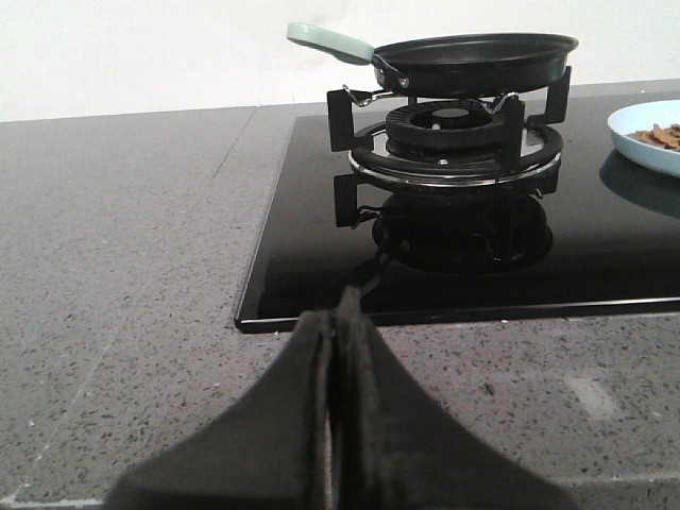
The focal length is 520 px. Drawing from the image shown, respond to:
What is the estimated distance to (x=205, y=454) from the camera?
2.43 inches

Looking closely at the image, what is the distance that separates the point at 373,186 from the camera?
0.399 meters

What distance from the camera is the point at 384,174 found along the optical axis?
1.322 feet

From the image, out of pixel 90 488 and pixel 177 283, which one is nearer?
pixel 90 488

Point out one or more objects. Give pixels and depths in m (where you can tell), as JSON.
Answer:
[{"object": "countertop", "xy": [128, 266], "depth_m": 0.318}, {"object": "frying pan", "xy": [473, 62]}]

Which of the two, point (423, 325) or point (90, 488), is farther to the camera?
point (423, 325)

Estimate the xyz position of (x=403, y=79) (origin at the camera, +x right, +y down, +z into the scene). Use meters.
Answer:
(0.044, -0.107, 0.366)

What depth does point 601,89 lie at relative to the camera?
2.184ft

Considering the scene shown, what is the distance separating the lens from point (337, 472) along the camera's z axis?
92mm

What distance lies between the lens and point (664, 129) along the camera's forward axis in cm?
42.6

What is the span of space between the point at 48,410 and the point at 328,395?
16.6cm

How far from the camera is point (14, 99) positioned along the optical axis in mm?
698

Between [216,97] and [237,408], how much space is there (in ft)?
2.221

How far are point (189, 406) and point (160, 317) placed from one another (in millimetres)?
71

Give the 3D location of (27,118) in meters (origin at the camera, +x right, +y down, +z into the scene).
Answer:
(-0.424, -0.153, 0.710)

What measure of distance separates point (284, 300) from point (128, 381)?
0.080 metres

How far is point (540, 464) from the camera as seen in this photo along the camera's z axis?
173 millimetres
